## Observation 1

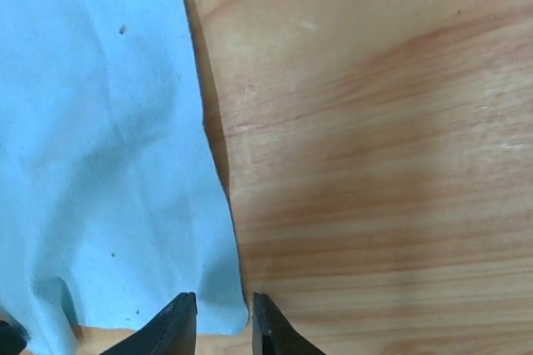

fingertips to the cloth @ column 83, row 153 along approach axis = 3 cm.
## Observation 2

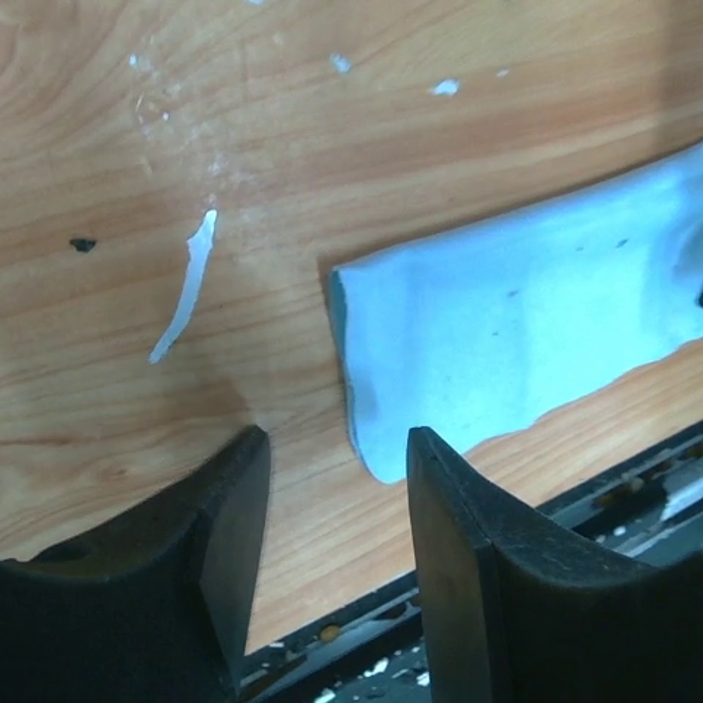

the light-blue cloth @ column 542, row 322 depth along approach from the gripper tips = 4 cm.
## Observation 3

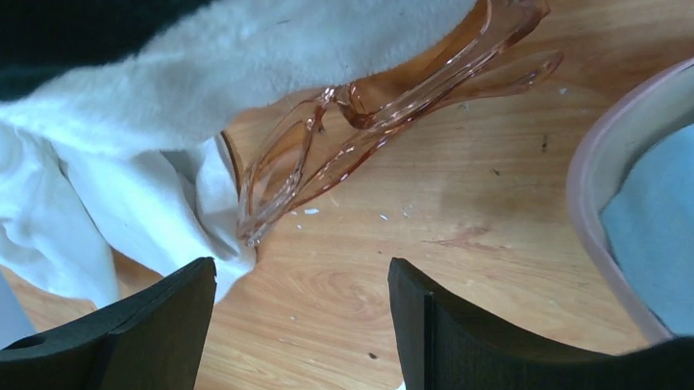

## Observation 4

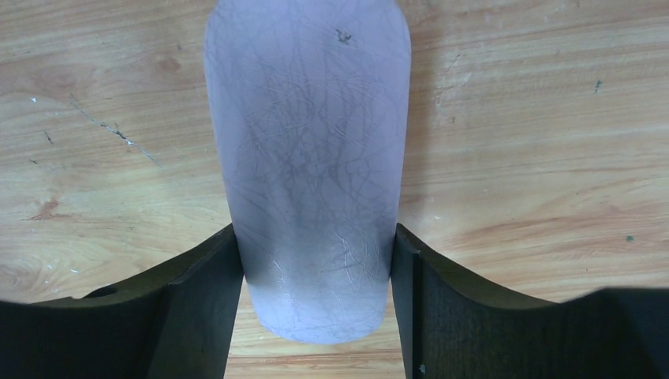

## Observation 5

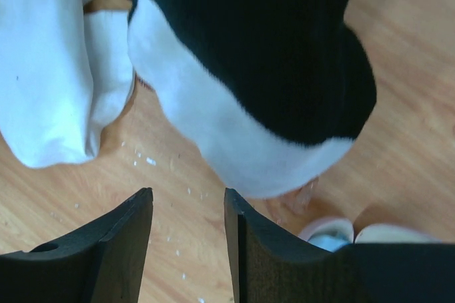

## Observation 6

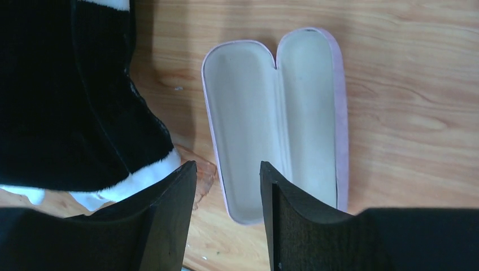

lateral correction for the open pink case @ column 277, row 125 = Right.
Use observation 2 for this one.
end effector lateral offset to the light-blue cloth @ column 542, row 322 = Right by 6 cm.
